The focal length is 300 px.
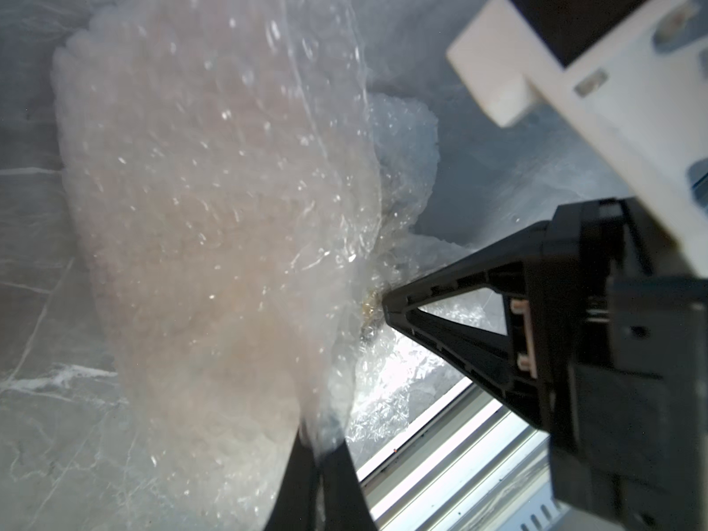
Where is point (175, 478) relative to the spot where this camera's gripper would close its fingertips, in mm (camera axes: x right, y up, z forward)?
(-95, -69, 71)

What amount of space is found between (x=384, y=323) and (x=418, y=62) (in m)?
0.151

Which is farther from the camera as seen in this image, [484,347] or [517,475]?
[517,475]

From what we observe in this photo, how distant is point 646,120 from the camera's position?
79mm

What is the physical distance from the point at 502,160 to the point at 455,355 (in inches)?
5.28

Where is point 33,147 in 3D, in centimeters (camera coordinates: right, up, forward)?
(-15.8, 5.5, 12.8)

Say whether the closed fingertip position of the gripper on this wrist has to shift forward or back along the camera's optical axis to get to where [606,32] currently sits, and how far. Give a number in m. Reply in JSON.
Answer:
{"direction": "back", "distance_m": 0.019}

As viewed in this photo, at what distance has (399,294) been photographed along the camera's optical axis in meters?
0.156

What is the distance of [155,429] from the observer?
0.514 feet

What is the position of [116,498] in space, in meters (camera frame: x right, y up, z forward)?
(-0.139, -0.127, 0.160)

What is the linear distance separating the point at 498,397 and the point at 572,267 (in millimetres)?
59

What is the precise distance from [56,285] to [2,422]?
0.075m

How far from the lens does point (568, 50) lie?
80 mm

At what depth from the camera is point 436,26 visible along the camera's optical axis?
0.185m

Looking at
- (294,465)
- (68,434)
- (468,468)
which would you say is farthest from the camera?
(468,468)

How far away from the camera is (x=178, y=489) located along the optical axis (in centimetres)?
16.8

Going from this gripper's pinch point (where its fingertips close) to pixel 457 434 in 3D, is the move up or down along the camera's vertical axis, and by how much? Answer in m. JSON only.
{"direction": "down", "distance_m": 0.066}

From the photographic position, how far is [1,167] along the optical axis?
12.5 cm

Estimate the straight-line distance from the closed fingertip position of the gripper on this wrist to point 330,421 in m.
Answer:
0.015

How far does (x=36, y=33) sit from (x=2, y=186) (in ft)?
0.232

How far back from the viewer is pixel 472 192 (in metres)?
0.206

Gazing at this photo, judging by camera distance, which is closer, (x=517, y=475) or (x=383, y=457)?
(x=383, y=457)

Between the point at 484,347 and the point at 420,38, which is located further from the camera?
the point at 420,38

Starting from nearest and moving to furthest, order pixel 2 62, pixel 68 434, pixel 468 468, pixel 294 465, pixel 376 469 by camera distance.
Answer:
pixel 294 465, pixel 2 62, pixel 68 434, pixel 376 469, pixel 468 468

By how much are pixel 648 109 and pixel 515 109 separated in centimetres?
2.7

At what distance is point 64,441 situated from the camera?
14.8 centimetres

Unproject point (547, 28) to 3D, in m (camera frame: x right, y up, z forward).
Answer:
(0.049, 0.057, 0.081)
